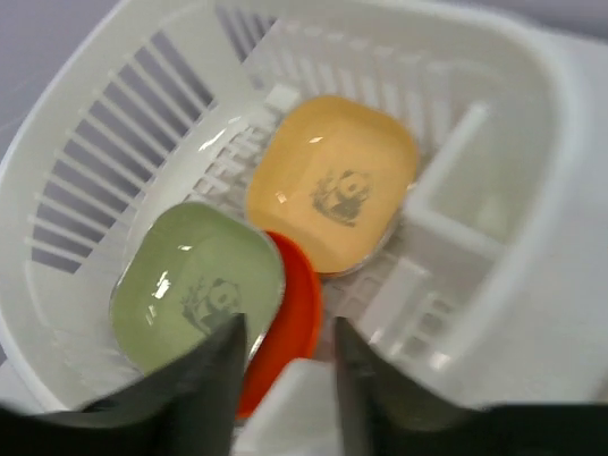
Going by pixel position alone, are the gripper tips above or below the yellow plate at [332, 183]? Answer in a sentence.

The gripper tips appear below the yellow plate at [332, 183] in the image.

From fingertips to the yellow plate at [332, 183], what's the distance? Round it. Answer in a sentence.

The yellow plate at [332, 183] sits 28 centimetres from the gripper's fingertips.

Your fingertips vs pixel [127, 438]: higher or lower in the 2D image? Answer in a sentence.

The fingertips are higher in the 2D image.

